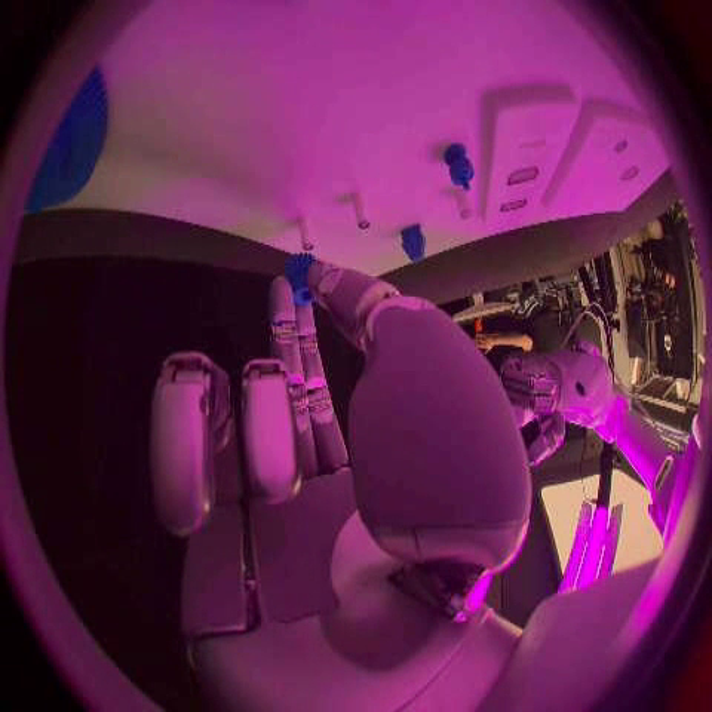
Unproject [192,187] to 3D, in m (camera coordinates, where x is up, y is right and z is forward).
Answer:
(0.070, -0.083, 0.070)

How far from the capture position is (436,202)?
0.434 feet

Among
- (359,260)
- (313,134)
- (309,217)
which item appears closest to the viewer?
(313,134)

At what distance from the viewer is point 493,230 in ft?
0.567

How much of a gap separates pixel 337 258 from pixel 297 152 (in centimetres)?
12.5

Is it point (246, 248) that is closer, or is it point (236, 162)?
point (236, 162)

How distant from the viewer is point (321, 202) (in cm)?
11.7

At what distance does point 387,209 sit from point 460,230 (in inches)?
3.82

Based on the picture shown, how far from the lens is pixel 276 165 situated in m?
0.081

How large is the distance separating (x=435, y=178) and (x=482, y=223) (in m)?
0.093

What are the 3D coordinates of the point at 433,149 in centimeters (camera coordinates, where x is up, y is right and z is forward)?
(9.3, 4.7, 8.4)

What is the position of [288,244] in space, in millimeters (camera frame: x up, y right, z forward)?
(75, -52, 152)

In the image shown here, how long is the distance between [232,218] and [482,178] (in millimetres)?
172

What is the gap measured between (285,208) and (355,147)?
0.055m

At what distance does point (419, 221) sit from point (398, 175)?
0.061 meters

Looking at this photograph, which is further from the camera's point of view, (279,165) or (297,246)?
(297,246)

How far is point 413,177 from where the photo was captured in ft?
0.347

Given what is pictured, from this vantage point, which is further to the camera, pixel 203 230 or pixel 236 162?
pixel 203 230

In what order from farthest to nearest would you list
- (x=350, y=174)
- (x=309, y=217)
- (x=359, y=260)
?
(x=359, y=260), (x=309, y=217), (x=350, y=174)

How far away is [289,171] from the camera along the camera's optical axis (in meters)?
0.086

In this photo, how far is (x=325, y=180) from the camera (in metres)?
0.099

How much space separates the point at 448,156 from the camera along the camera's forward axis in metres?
0.086

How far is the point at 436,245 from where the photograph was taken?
0.208 m
